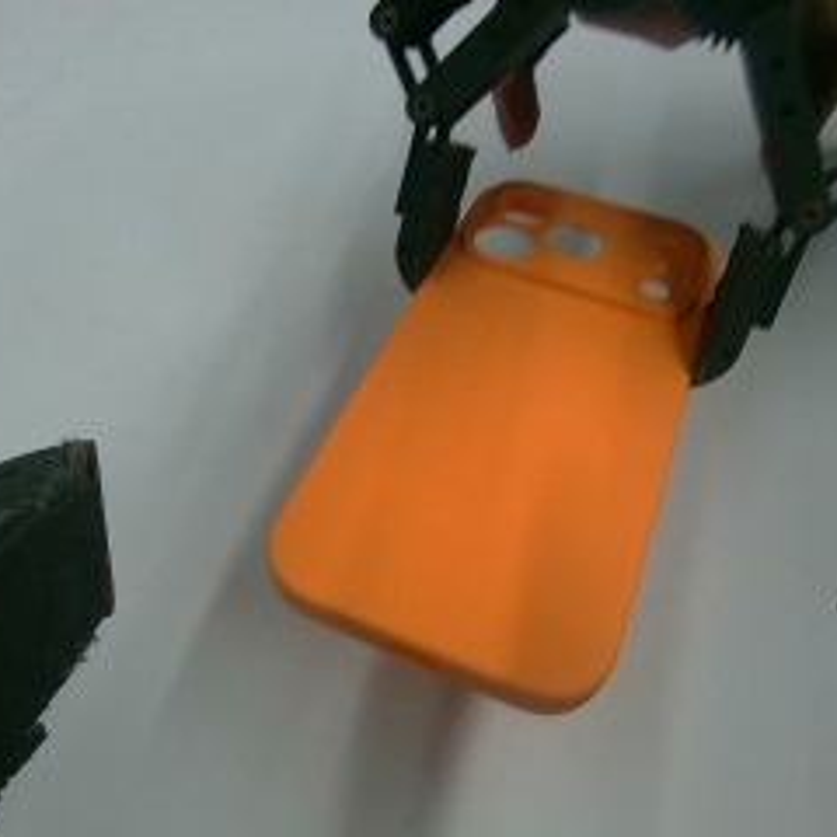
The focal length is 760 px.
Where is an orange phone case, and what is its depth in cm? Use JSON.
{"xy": [465, 521], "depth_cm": 16.3}
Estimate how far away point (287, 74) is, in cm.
37.9
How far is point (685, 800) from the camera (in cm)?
19.2
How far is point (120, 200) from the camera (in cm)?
31.7
